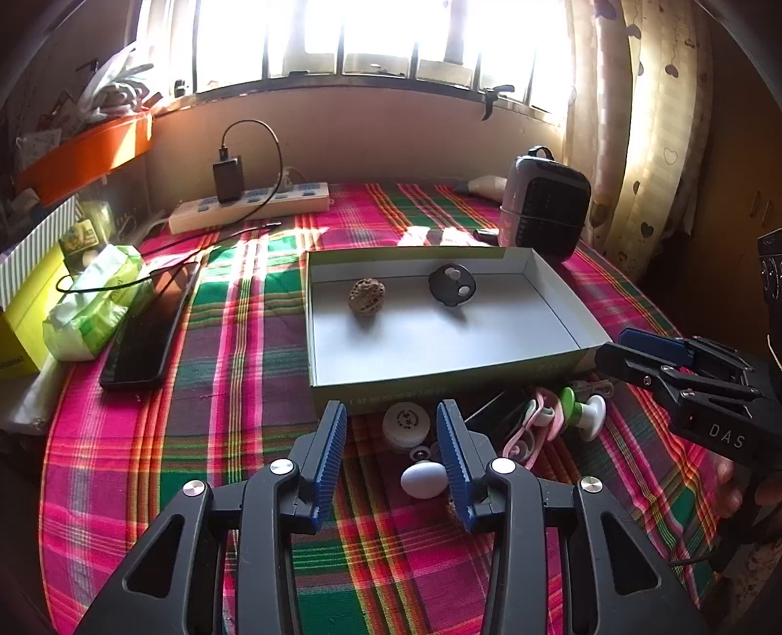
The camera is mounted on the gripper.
Query: Sweeping a ruler's edge top-to-bottom across the picture, which object does it meet first, the brown walnut or the round white cap located at 405,424?
Result: The brown walnut
Query: To make 'the dark round disc is ___ the camera than the round white cap located at 405,424' false, which would you put in the blank, farther from or closer to?
Result: Closer to
Query: In top-left-origin pixel coordinates, would checking whether the y of the round white cap located at 405,424 is below the y of the brown walnut numerically return true?
Result: No
